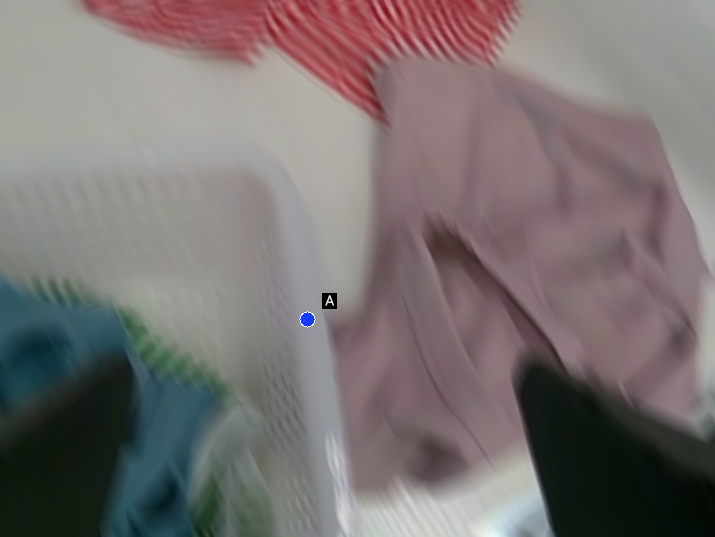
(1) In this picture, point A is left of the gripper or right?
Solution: left
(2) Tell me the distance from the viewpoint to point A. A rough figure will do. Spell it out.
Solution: thirty-two centimetres
